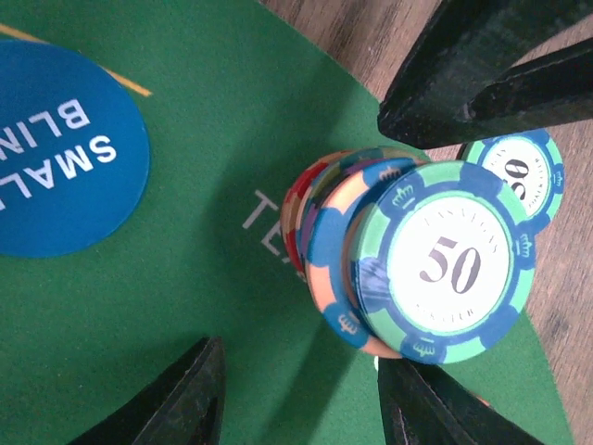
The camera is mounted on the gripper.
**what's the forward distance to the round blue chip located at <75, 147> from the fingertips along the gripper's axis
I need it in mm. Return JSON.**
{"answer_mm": 12}

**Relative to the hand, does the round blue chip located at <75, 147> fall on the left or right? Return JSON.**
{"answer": "left"}

